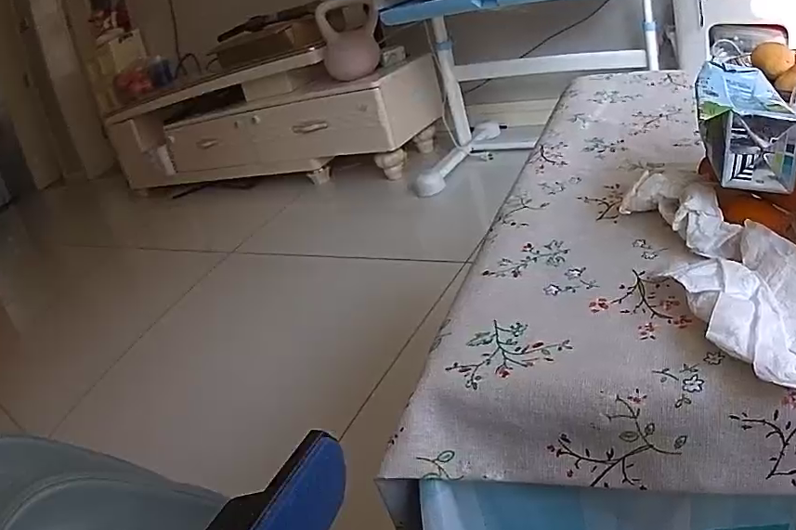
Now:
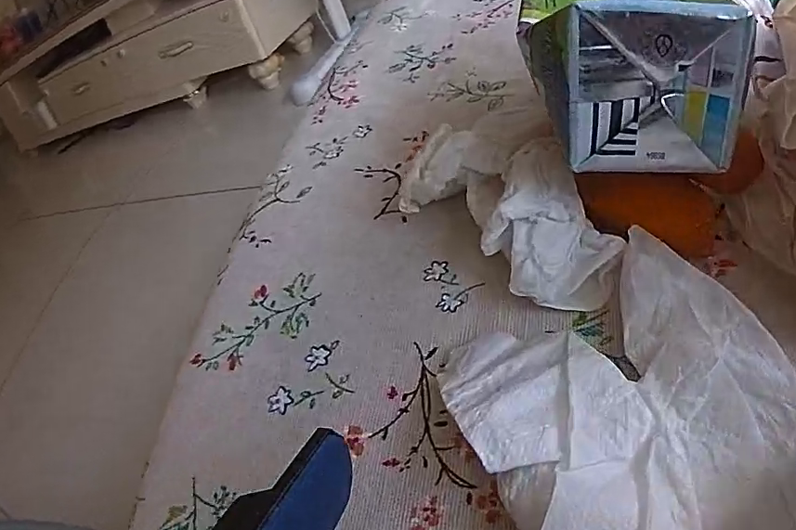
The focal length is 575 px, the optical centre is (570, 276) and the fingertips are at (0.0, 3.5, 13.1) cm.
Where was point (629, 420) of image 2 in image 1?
[749, 280]
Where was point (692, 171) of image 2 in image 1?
[776, 192]
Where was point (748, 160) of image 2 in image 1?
out of view
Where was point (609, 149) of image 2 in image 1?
[740, 176]
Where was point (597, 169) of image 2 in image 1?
[733, 186]
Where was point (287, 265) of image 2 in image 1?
[543, 236]
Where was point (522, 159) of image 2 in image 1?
[691, 187]
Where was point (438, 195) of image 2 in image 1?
[643, 205]
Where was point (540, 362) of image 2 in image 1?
[706, 263]
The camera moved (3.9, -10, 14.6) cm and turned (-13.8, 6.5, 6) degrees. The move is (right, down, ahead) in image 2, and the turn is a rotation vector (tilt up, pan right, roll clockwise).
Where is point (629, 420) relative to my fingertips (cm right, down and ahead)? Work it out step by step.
In image 1: (749, 280)
Lens distortion: small
Corrected for the turn = (749, 280) rotated by (13.8, -6.5, -6) degrees = (676, 125)
Parallax in y = 125 - 420 = -295 px
Pixels from centre = 125 - 276 = -151 px
Depth = (focal length * move down - pixels from centre * move ahead) / parallax = (575 * (-10) - (-151) * 14.6) / (-295) = (-5750 - (-2204.6)) / (-295) = -3545.4 / (-295) = 12.0 cm
Right of the camera = (x - centre x) * depth / focal length = (629 - 570) * 12.0 / 575 = 1.2 cm
Down from the camera = (y - centre y) * depth / focal length = (420 - 276) * 12.0 / 575 = 3.0 cm
From the fingertips = (right, down, depth) - fingertips = (1.2, 3.0, 12.0) - (0.0, 3.5, 13.1) = (1.2, -0.5, -1.1) cm
Between the fingers? yes
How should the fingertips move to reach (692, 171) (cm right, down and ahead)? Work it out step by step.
In image 1: (776, 192)
Lens distortion: small
Corrected for the turn = (776, 192) rotated by (13.8, -6.5, -6) degrees = (699, 29)
Parallax in y = 29 - 171 = -142 px
Pixels from centre = 29 - 276 = -247 px
Depth = (focal length * move down - pixels from centre * move ahead) / parallax = (575 * (-10) - (-247) * 14.6) / (-142) = (-5750 - (-3606.2)) / (-142) = -2143.8 / (-142) = 15.1 cm
Right of the camera = (x - centre x) * depth / focal length = (692 - 570) * 15.1 / 575 = 3.2 cm
Down from the camera = (y - centre y) * depth / focal length = (171 - 276) * 15.1 / 575 = -2.8 cm
From the fingertips = (right, down, depth) - fingertips = (3.2, -2.8, 15.1) - (0.0, 3.5, 13.1) = (3.2, -6.3, 2.0) cm
Between the fingers? no
